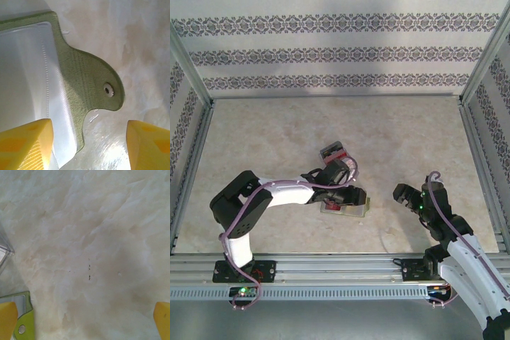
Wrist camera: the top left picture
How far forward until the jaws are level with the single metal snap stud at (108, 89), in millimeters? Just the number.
25

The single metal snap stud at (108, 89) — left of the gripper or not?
No

